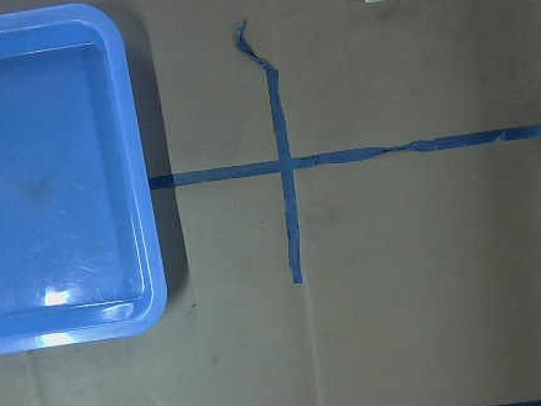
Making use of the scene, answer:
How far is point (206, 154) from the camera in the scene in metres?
0.482

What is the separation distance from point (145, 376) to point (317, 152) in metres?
0.248

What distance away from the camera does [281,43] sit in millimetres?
472

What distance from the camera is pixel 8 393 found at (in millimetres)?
507

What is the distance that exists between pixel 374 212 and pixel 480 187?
90 mm

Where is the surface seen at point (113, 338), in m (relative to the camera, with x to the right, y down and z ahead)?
(-0.138, 0.119, 0.500)

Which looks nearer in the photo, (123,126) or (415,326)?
(123,126)

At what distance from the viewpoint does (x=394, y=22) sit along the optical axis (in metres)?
0.470

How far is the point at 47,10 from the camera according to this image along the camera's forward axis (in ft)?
1.443

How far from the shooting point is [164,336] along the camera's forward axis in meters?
0.499

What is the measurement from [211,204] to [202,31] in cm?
14.1

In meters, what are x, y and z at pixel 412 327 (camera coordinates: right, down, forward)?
(0.123, 0.108, 0.497)

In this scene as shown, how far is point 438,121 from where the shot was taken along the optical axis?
1.568 feet

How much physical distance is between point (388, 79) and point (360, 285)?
173mm

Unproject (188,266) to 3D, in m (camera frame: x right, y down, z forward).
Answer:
(-0.070, 0.055, 0.492)

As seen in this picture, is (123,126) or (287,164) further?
(287,164)

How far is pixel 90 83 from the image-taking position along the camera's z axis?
47.6cm

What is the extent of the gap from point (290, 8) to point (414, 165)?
16.3 cm

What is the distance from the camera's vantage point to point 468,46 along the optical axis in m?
0.471

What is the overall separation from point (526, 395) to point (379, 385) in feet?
0.427
